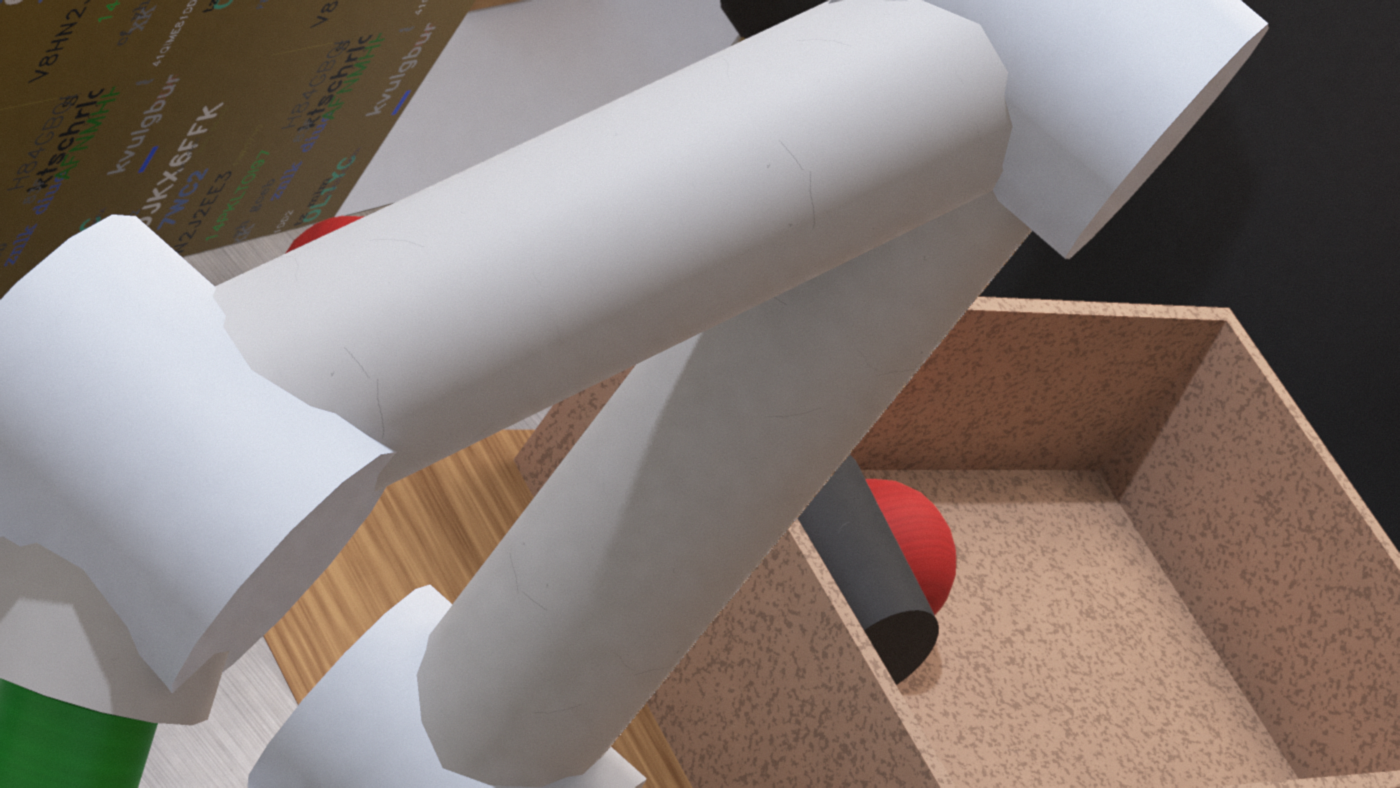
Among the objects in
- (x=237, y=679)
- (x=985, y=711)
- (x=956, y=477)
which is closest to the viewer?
(x=237, y=679)

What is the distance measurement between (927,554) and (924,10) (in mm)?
599

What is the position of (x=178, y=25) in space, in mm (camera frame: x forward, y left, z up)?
(1956, 273, 193)

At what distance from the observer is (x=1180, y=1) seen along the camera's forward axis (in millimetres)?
1138

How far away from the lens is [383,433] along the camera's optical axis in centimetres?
108.3

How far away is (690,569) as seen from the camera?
124.9cm

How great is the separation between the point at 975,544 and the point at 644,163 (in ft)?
2.578

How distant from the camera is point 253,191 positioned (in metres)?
2.175

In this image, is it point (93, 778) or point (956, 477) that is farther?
point (956, 477)

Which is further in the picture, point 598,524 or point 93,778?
point 598,524

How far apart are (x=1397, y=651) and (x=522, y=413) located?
32.31 inches

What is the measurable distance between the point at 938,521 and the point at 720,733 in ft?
0.566

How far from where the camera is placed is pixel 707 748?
5.301ft

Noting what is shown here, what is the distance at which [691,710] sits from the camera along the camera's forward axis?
1.624 meters

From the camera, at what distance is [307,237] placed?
5.473 feet

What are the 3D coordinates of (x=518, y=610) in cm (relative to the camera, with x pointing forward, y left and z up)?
(127.3, 6.2, -7.4)

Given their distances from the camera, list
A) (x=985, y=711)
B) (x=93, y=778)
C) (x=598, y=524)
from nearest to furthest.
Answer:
1. (x=93, y=778)
2. (x=598, y=524)
3. (x=985, y=711)

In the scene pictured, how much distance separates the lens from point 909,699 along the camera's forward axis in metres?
1.745

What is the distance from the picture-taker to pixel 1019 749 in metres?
1.763

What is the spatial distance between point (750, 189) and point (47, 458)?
222mm

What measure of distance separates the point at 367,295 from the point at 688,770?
58.3cm

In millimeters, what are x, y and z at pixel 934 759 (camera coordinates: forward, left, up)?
(1522, -96, -149)
